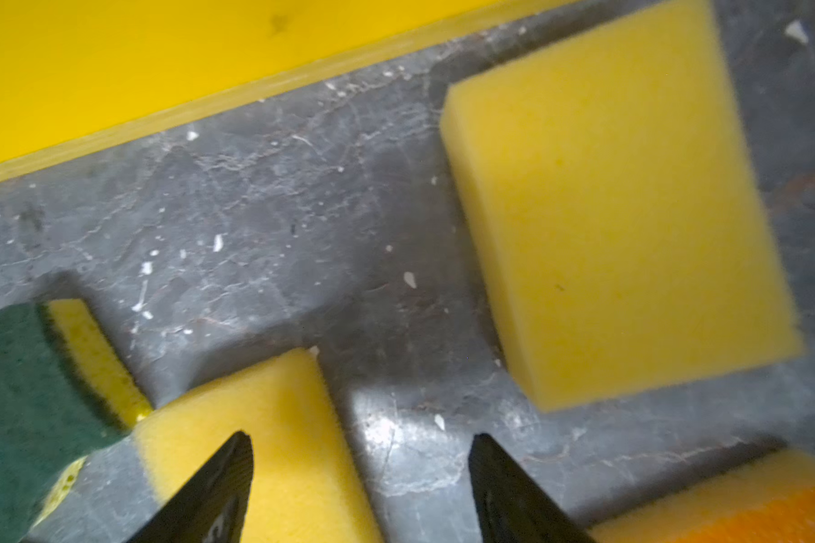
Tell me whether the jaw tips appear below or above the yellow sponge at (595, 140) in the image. below
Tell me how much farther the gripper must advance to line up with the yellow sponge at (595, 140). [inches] 1.6 inches
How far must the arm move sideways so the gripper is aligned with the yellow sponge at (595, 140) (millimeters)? 71 millimeters right
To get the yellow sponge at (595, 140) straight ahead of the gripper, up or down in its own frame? up
